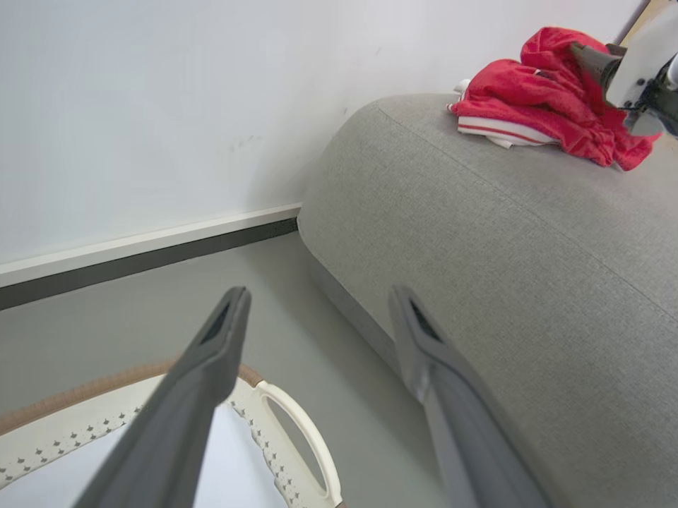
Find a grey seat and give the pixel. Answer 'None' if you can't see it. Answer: column 566, row 247
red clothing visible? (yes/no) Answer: yes
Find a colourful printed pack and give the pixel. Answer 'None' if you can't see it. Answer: None
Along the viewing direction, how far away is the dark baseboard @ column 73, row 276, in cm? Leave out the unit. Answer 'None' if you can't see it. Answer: 44.4
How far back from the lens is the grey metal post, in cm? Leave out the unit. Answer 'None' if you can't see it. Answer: None
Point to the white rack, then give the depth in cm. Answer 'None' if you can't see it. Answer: None
